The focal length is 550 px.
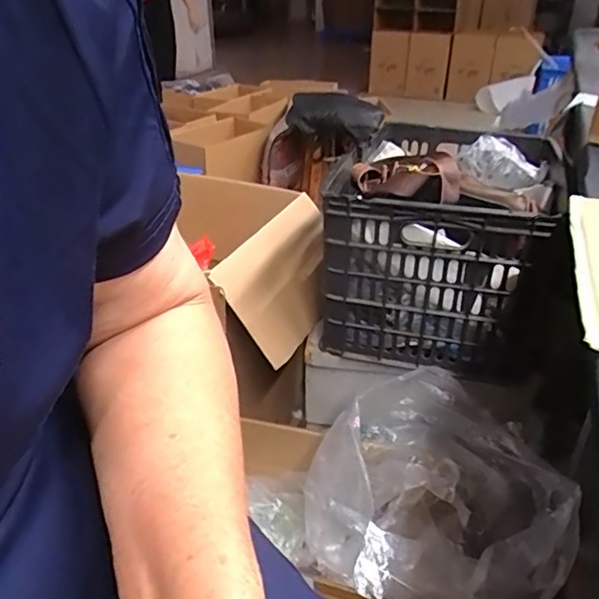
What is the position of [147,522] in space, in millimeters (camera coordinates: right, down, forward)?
(-63, 92, 226)

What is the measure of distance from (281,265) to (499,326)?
39.7cm

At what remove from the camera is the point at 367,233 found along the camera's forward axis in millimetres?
783

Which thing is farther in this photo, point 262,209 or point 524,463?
point 262,209

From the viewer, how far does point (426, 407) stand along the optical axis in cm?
82.6

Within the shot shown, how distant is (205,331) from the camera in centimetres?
30.0

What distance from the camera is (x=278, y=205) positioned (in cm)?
111.8

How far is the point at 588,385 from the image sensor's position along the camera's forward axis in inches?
32.02

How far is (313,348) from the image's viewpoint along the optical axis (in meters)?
0.91

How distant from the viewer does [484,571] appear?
1.945 ft

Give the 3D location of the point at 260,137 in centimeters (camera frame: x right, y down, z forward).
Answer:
(-12.8, -52.7, 178.1)

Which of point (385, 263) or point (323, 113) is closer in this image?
point (385, 263)

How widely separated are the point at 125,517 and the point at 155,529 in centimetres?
2.0

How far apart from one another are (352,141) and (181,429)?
147.3cm

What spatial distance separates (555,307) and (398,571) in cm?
41.8

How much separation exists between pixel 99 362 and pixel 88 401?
2.0cm

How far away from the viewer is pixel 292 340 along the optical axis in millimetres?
983

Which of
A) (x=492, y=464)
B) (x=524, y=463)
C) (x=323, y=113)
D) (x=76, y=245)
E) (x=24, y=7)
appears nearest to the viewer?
(x=24, y=7)

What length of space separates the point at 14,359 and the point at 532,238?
677mm

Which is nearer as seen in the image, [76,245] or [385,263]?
[76,245]

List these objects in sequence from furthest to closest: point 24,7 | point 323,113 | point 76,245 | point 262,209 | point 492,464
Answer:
point 323,113 > point 262,209 > point 492,464 > point 76,245 > point 24,7

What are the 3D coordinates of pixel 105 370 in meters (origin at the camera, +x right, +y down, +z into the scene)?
(-0.098, 0.036, 0.277)

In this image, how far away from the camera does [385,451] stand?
0.81 m
